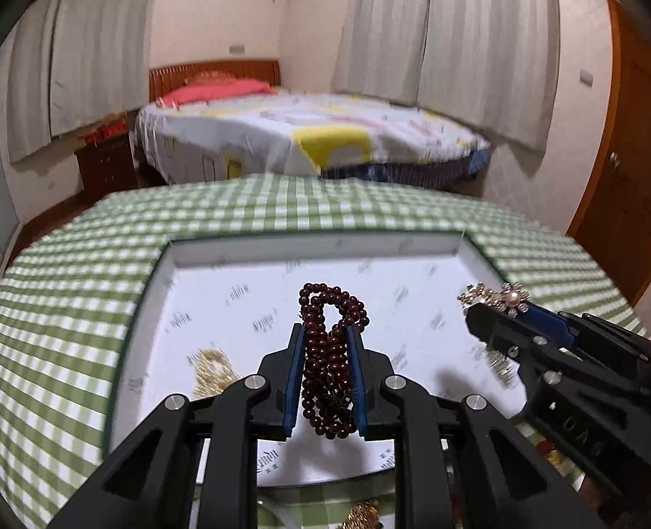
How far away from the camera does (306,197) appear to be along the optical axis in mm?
377

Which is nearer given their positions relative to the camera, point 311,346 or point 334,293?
point 311,346

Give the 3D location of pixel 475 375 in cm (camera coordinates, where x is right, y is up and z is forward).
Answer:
(12.0, -8.8, 17.3)

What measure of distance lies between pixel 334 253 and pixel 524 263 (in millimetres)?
287

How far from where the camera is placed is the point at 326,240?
26.0 centimetres

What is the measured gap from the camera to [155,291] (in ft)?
0.630

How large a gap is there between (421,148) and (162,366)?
892 millimetres

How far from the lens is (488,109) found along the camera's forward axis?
112.4 cm

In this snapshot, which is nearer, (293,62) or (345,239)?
(345,239)

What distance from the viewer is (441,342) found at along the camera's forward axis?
199mm

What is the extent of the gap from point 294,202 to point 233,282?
16.6 centimetres

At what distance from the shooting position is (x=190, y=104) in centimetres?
139.4

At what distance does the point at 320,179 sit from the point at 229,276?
12.88 inches

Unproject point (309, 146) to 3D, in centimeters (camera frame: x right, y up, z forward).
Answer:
(-3.2, 23.1, 48.0)

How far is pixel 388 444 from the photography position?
0.134 m

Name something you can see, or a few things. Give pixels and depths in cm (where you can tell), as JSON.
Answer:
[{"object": "white-lined green tray", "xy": [284, 265], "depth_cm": 25.9}, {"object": "bed", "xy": [306, 132], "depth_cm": 48.6}, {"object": "dark red bead bracelet", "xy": [327, 359]}, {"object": "green checked cloth", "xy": [70, 291]}]

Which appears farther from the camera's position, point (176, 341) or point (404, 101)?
point (404, 101)

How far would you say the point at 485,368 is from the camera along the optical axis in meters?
0.178
